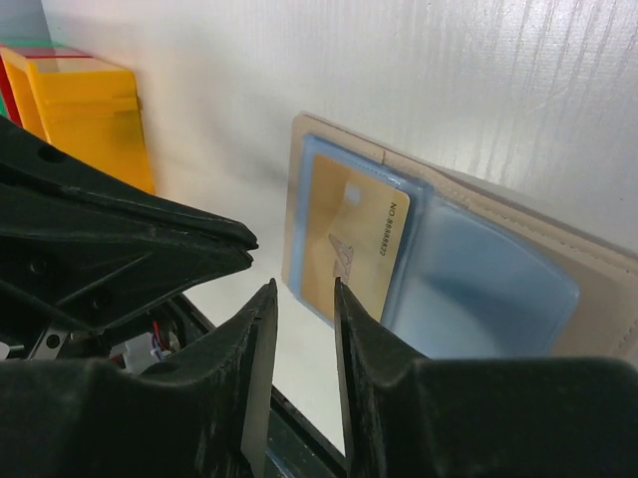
- How far in front of the tool tip does the gold card sit along the gripper's axis, ignoring sideways offset (mm)?
= 40
- quick check: the gold card left or right of the tool tip
= right
